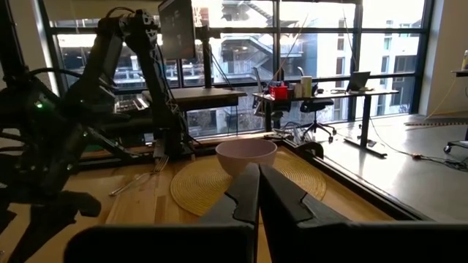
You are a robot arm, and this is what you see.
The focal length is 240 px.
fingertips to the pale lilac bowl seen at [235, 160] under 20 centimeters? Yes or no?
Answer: No
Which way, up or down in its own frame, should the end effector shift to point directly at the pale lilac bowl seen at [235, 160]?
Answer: Down
